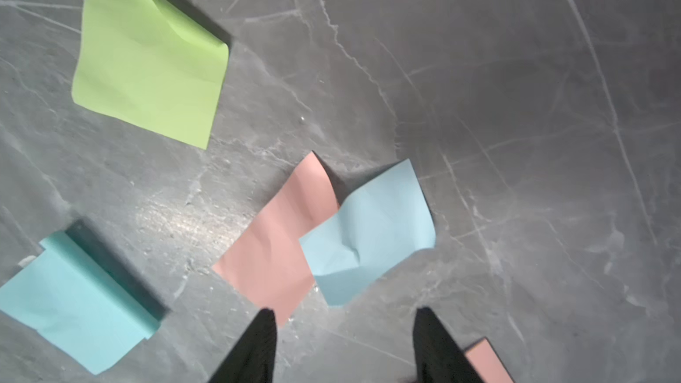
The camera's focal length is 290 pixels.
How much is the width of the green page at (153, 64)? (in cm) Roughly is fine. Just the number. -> 8
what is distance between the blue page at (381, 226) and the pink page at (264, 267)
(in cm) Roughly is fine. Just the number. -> 7
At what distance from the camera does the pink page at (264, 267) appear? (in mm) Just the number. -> 157
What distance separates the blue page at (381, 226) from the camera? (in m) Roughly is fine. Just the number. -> 0.17
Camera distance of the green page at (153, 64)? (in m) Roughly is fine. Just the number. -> 0.16
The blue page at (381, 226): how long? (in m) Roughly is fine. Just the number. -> 0.07
